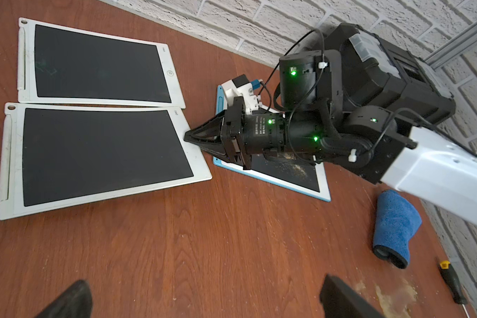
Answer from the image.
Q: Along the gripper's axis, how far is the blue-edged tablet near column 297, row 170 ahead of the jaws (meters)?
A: ~0.365 m.
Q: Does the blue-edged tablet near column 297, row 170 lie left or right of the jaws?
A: Right.
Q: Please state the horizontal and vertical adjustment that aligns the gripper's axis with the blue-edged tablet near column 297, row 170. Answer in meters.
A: 0.184 m right; 0.172 m down.
